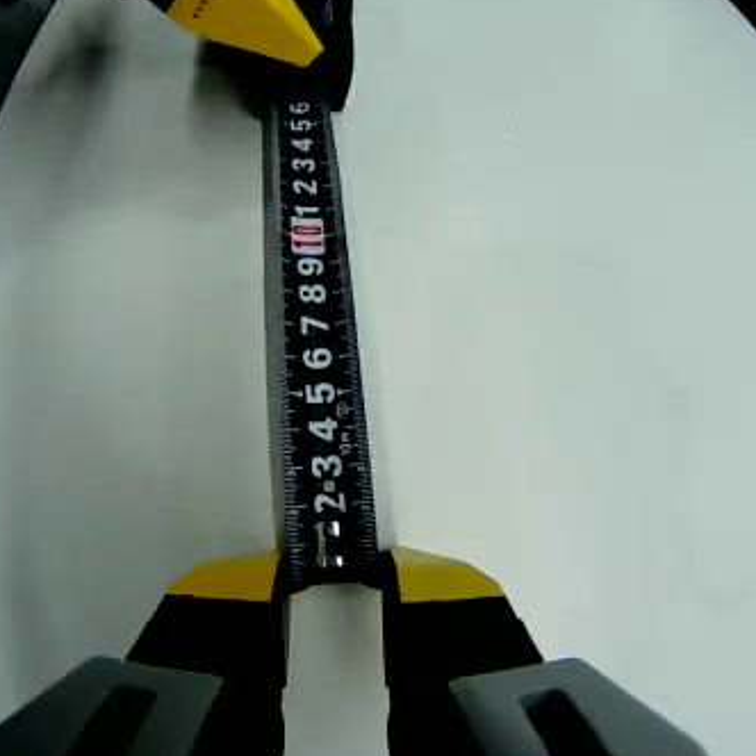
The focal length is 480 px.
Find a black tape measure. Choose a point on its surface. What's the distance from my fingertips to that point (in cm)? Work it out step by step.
Where the fingertips would meet: at (336, 546), depth ≈ 12.5 cm
Black tape measure: at (319, 426), depth ≈ 12.4 cm
Forward = object depth − fingertip depth = 12.4 − 12.5 = -0.1 cm
Right of the fingertips ≈ -0.4 cm
Down from the fingertips ≈ -3.5 cm
Straight-line distance = √(forward² + right² + down²) = √((-0.1)² + (-0.4)² + (-3.5)²) = 3.5 cm
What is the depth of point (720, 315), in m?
0.14
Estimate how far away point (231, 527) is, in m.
0.13
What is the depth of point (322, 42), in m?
0.14
